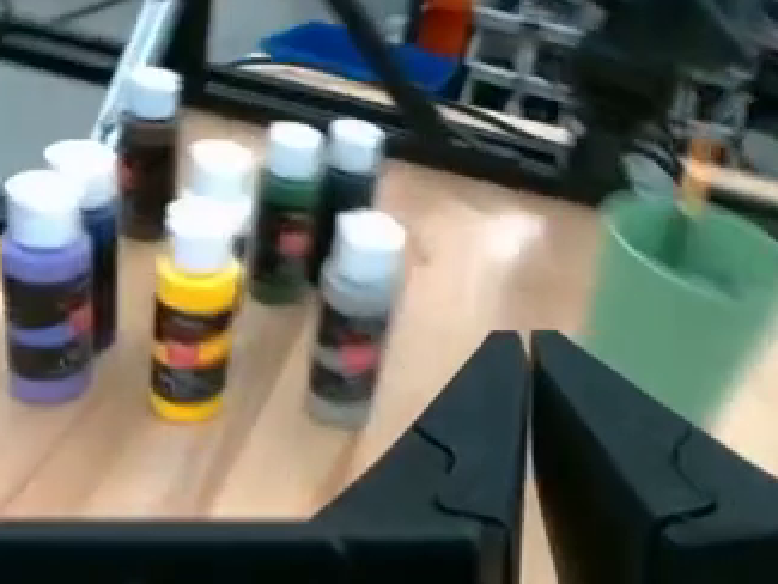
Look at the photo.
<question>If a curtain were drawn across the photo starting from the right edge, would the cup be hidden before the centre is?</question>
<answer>Yes.</answer>
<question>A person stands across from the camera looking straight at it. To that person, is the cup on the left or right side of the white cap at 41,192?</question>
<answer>Left.</answer>
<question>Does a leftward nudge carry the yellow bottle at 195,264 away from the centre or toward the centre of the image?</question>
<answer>Away from the centre.</answer>
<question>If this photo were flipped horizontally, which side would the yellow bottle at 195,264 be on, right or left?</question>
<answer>Right.</answer>
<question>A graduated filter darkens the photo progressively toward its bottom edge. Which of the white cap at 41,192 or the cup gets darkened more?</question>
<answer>The cup.</answer>
